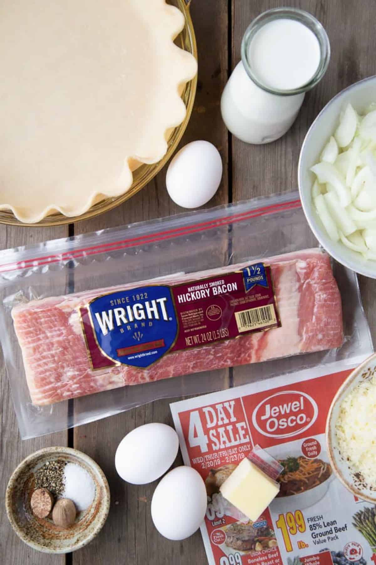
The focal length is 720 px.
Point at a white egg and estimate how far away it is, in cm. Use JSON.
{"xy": [179, 503], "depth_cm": 55.3}
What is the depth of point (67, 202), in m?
0.556
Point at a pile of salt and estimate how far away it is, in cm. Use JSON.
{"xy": [78, 486], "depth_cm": 58.4}
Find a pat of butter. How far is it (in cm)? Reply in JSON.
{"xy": [249, 489], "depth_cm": 56.6}
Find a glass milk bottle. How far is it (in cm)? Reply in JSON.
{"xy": [274, 73], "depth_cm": 50.8}
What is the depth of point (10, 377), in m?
0.587
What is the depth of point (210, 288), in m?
0.570
